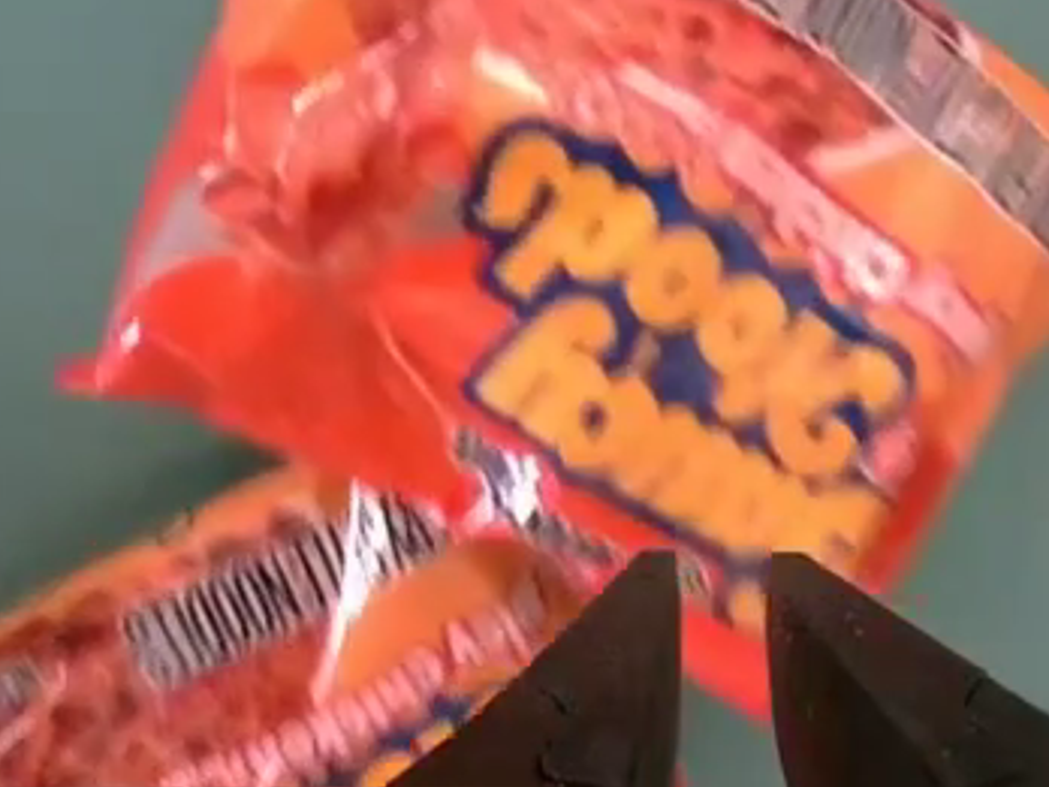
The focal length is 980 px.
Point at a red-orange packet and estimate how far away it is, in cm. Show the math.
Pixel: (616, 260)
Opposite edges: (218, 33), (995, 407)
Size in pixels = sqrt((995 - 218)^2 + (407 - 33)^2) = 862 px
True size: about 13.1 cm
Depth = focal length * true size / size in pixels = 980 * 13.1 / 862 = 14.9 cm
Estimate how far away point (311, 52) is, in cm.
13.5
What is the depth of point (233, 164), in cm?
13.5
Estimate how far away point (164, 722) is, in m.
0.176
